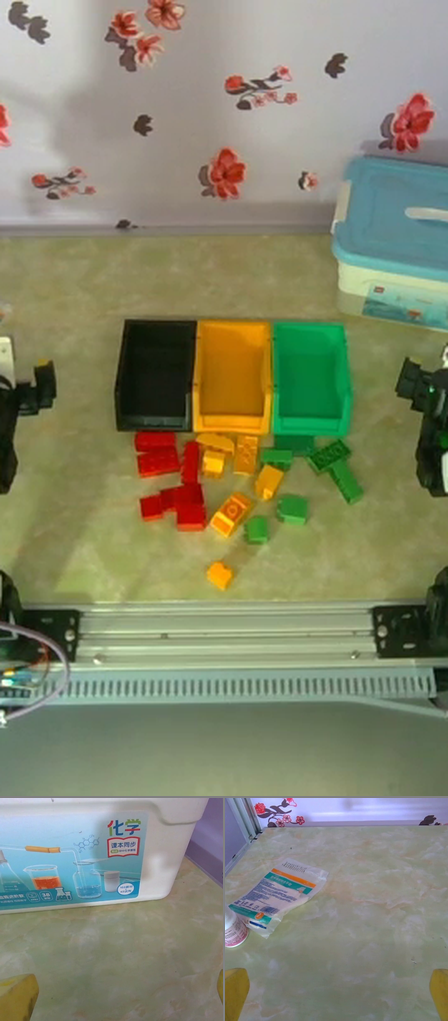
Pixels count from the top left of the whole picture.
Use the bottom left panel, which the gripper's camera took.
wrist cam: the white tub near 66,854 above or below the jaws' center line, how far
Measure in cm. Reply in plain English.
About 5.0 cm up.

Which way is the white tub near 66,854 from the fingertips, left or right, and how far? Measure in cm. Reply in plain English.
5.3 cm to the left or so.

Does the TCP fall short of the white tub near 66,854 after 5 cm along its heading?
yes

